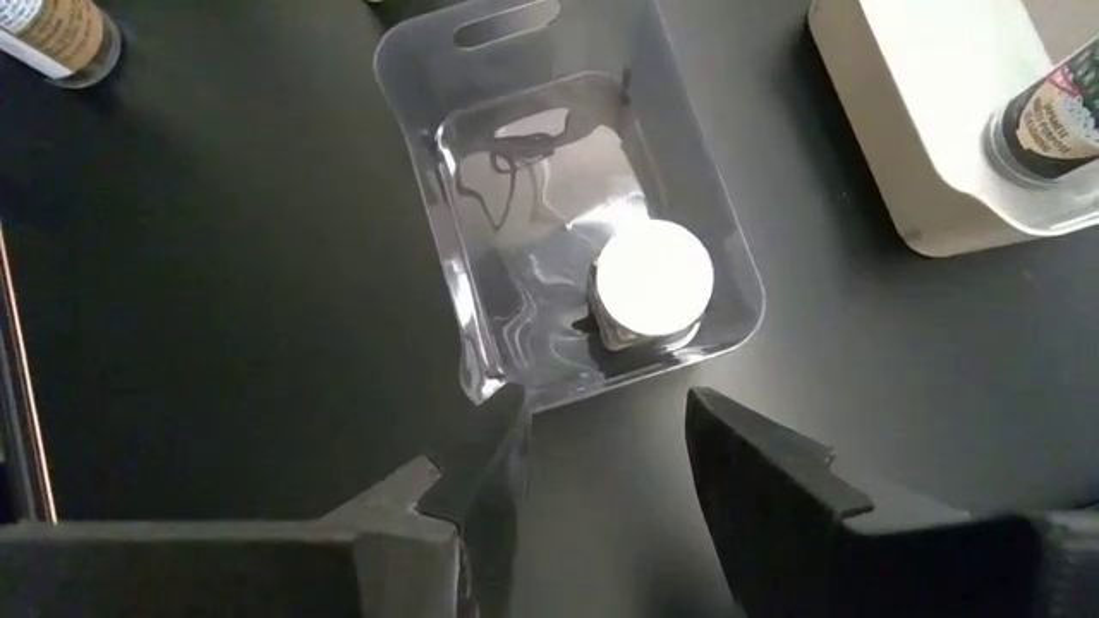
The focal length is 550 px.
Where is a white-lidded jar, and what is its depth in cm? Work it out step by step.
Position in the image: (649, 285)
Edge pixels: (589, 285), (713, 285)
Apparent size = 713 - 589 = 124 px
True size ~ 4.6 cm
Distance from the camera = focal length * true size / apparent size = 550 * 4.6 / 124 = 20.4 cm
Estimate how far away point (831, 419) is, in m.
0.32
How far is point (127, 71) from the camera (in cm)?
36.3
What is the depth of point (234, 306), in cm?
34.2
